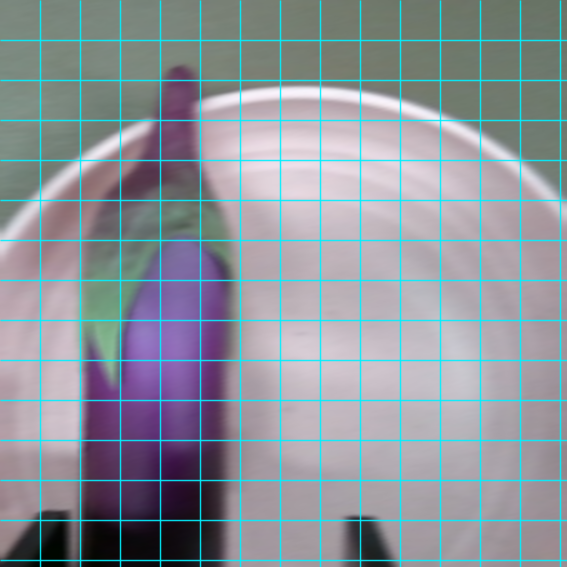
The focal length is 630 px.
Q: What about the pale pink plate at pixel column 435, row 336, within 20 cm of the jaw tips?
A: Yes
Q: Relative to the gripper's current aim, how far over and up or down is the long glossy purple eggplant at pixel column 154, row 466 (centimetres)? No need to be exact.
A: Left: 1 cm; up: 4 cm
